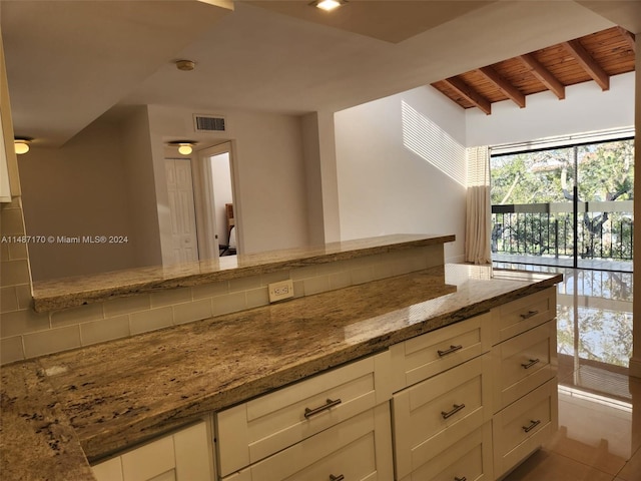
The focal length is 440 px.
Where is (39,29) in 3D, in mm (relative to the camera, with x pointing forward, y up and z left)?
(1963, 942, 1256)

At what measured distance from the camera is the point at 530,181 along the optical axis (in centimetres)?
790

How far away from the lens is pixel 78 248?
5.12m

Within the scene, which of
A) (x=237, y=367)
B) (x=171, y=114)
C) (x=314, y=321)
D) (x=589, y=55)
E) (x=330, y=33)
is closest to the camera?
(x=237, y=367)

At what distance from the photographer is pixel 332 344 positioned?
4.28 ft

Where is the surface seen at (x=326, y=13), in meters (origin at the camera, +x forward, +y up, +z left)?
(1.91, 0.99, -0.02)

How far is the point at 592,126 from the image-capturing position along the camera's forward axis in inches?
265

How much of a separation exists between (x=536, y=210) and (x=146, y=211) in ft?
21.5

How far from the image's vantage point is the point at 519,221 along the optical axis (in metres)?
8.26

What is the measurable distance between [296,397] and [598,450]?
188 centimetres

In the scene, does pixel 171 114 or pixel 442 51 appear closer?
pixel 442 51

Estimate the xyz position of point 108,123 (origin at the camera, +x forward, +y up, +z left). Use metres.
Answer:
(5.10, 1.36, 2.46)

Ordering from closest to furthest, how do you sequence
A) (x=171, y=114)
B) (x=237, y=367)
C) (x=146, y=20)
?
(x=237, y=367) → (x=146, y=20) → (x=171, y=114)

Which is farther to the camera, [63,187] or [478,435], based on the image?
[63,187]

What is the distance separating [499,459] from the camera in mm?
1846

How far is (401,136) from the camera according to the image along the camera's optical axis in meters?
7.05

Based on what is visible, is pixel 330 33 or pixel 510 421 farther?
pixel 330 33

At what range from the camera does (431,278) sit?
7.46 ft

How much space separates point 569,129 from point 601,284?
100 inches

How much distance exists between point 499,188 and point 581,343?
515 cm

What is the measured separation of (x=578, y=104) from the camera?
6.84 metres

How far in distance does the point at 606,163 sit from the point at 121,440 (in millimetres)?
7946

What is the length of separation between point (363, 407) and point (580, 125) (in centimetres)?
714
